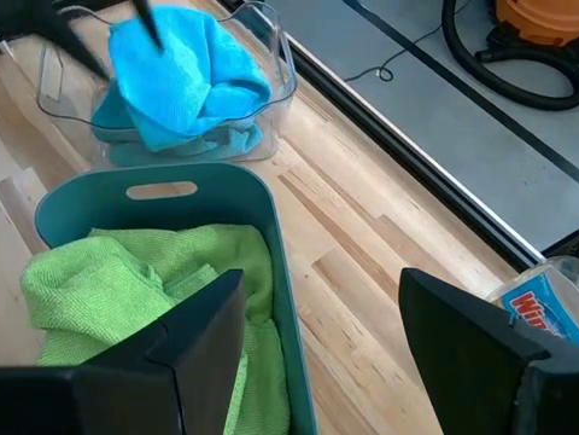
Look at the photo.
The range from the camera to the point at (428, 22) is 207 centimeters.
From the look of it, the point at (571, 167) is 167 centimeters from the camera.
Along the camera's viewing axis, the point at (432, 348) is 9 centimeters out.
The camera depth at the point at (51, 315) is 23 centimeters.
Measured in 3D, the distance from the point at (1, 346) to the point at (483, 319) is 43 centimeters.
